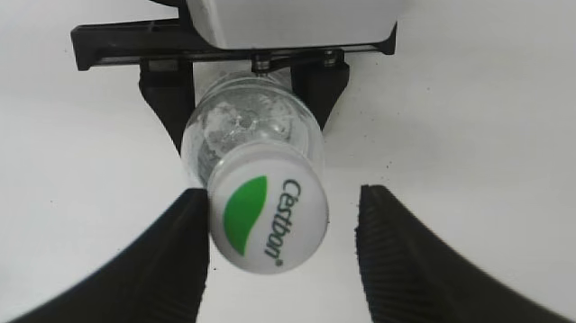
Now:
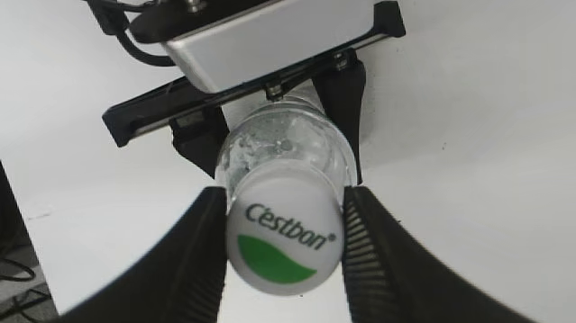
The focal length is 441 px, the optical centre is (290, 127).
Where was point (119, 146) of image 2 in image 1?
[79, 69]
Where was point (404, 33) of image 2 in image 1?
[392, 53]
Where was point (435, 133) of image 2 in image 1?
[385, 153]
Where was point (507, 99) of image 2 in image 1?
[455, 142]
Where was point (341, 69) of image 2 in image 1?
[327, 66]
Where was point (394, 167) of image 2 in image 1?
[338, 173]
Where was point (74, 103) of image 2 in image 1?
[34, 7]
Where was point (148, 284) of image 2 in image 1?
on the gripper
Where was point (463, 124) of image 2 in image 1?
[411, 153]
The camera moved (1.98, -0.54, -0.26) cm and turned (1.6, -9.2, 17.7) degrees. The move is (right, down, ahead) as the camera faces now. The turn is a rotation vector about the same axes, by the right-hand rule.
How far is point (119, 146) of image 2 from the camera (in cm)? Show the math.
Same point in image 1: (79, 69)
Lens distortion: small
Without the rotation = (79, 69) rotated by (-1.6, 9.2, -17.7) degrees = (155, 137)
Disparity in x = 155 - 119 = 36 px
Pixels from centre = 155 - 290 = -135 px
Depth = (focal length * move right - pixels from centre * move ahead) / disparity = (441 * 1.98 - (-135) * (-0.26)) / 36 = (873.18 - 35.1) / 36 = 838.08 / 36 = 23.3 cm
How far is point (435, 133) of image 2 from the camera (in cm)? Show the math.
Same point in image 1: (385, 153)
Lens distortion: small
Without the rotation = (385, 153) rotated by (-1.6, 9.2, -17.7) degrees = (467, 124)
Disparity in x = 467 - 435 = 32 px
Pixels from centre = 467 - 290 = 177 px
Depth = (focal length * move right - pixels from centre * move ahead) / disparity = (441 * 1.98 - 177 * (-0.26)) / 32 = (873.18 - (-46.02)) / 32 = 919.2 / 32 = 28.7 cm
